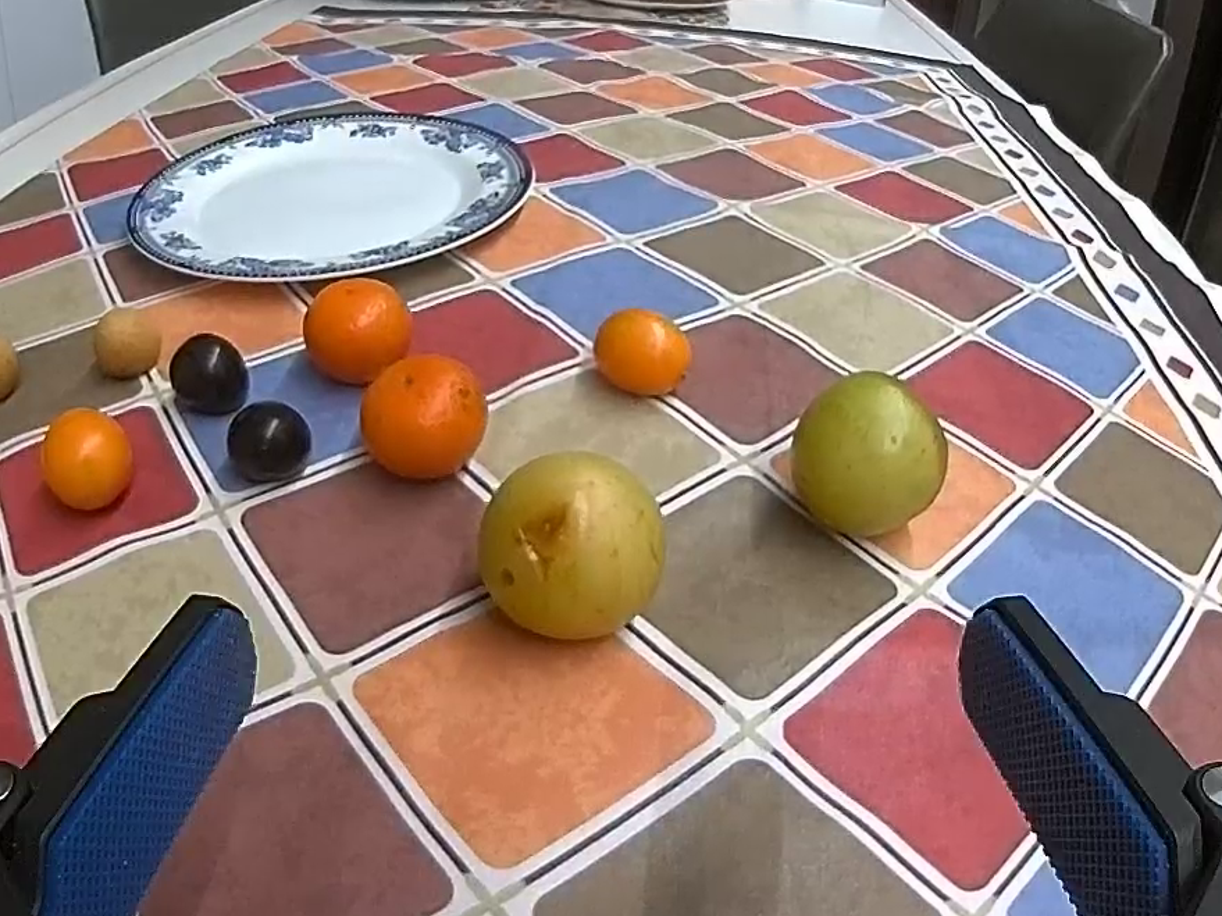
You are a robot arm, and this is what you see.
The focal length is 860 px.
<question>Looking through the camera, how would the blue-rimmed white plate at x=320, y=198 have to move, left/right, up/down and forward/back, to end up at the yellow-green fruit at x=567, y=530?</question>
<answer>right: 14.4 centimeters, then down: 12.2 centimeters, then back: 24.1 centimeters</answer>
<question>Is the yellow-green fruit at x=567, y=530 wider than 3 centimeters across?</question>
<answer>yes</answer>
